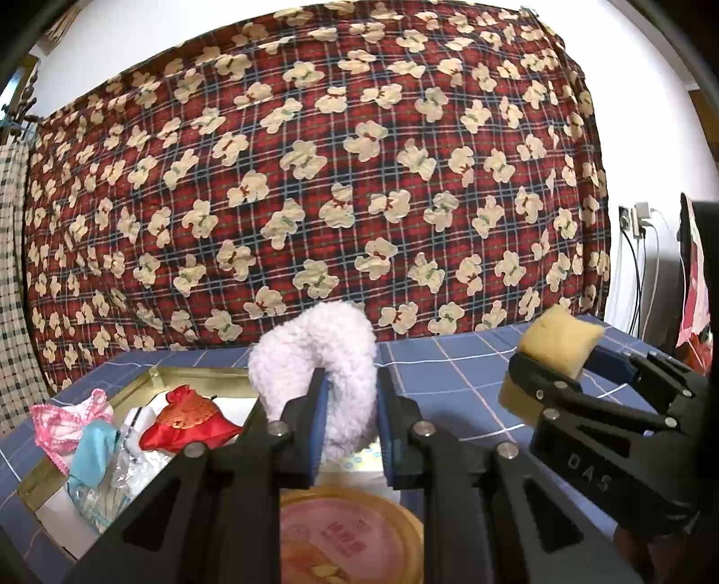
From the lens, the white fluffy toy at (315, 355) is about 12.3 cm away.
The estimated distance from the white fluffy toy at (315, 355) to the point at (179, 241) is 44.3 cm.
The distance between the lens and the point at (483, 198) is 45.6 cm.
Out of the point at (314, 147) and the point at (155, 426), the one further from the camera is the point at (314, 147).
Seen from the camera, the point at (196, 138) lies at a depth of 38.9 cm.
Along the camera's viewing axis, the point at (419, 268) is 48.5 cm out.
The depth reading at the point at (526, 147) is 41.8 cm.
